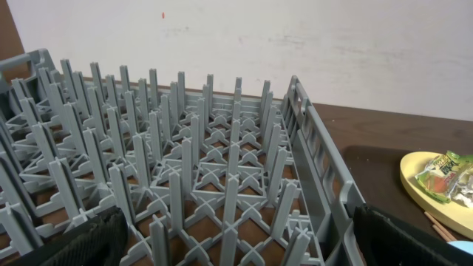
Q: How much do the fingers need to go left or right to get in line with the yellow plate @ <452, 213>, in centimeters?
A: right 29.6
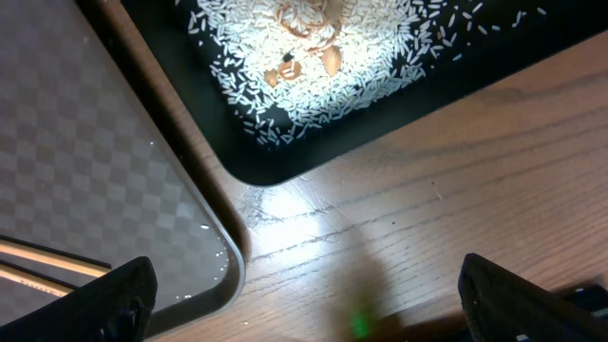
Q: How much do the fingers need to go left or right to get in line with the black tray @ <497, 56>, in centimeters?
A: right 11.3
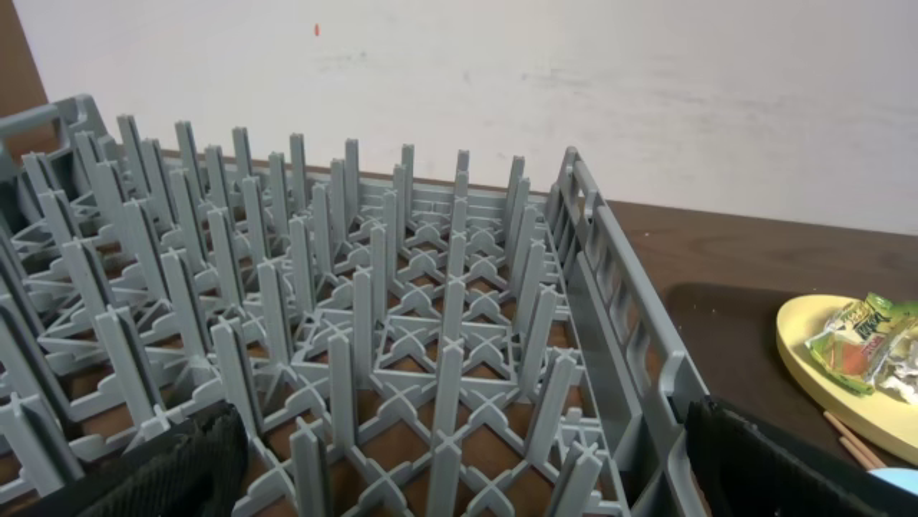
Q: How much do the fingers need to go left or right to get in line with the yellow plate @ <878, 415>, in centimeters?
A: right 29.6
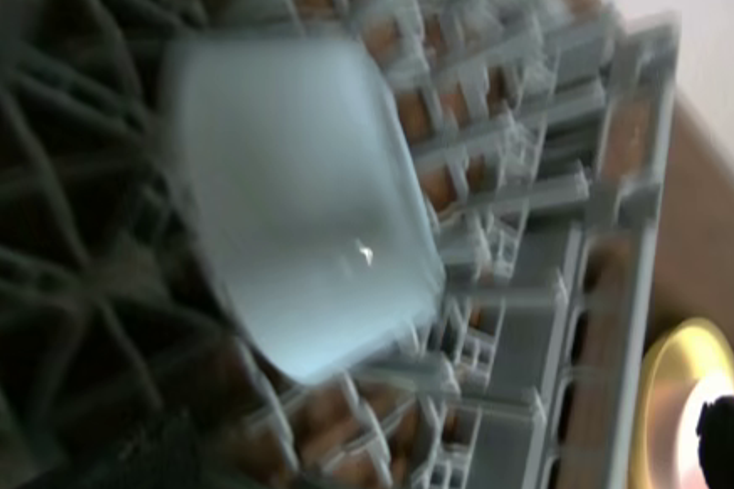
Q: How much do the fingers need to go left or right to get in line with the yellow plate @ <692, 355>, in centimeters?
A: right 21.6
